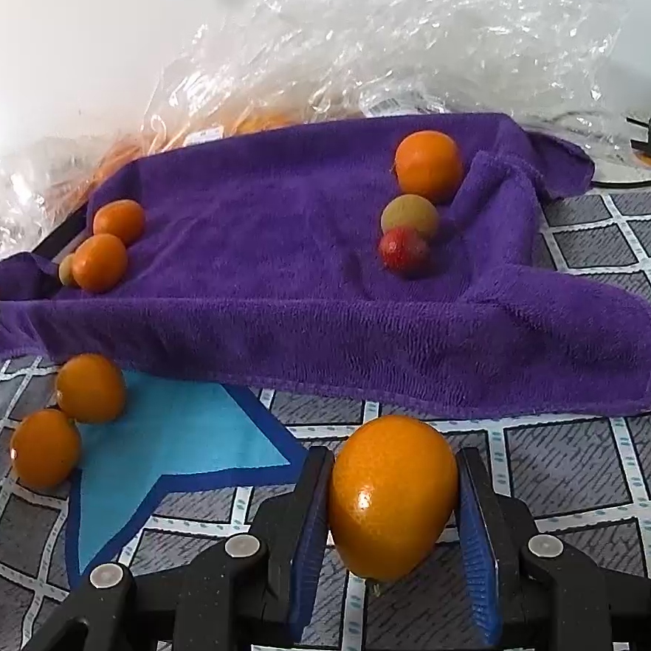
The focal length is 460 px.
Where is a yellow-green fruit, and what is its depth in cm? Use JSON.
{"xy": [415, 213], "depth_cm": 20.8}
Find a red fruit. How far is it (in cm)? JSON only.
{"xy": [403, 249], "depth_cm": 19.3}
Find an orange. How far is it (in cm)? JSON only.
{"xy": [394, 476], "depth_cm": 9.9}
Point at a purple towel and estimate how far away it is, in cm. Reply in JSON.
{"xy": [255, 277], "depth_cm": 22.4}
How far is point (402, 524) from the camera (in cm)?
9.5
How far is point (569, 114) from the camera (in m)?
0.317
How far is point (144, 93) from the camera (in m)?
0.416
